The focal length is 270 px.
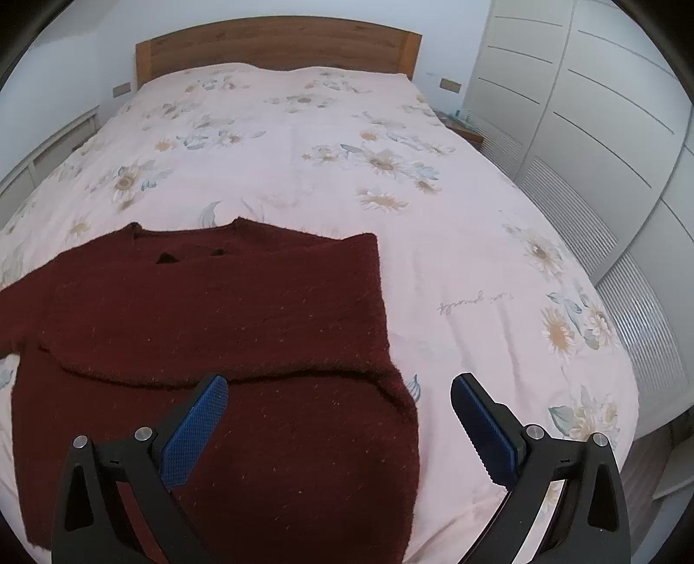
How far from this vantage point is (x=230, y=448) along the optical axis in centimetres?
17.7

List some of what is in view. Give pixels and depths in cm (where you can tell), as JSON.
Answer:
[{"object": "sweater", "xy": [216, 326], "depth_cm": 23.6}, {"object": "headboard", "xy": [277, 44]}]

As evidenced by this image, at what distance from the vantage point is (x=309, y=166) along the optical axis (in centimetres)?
46.8

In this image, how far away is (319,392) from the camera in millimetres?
219

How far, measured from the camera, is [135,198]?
1.179 ft

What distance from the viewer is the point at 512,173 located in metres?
1.235

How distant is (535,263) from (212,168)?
2.101 feet

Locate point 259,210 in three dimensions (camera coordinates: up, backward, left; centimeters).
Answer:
(12.3, -36.3, 11.9)

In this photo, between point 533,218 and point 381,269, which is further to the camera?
point 533,218

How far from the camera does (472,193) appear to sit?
0.514m

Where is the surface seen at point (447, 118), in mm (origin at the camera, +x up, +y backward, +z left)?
(1238, -1466, -741)

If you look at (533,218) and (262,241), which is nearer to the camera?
(262,241)

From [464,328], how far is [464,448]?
0.138m

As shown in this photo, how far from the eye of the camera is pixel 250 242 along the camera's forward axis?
31.1cm

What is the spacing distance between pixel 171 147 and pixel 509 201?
0.863 m

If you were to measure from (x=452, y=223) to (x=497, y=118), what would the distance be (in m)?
1.549

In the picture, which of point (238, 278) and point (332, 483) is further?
point (238, 278)

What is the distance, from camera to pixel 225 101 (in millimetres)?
757
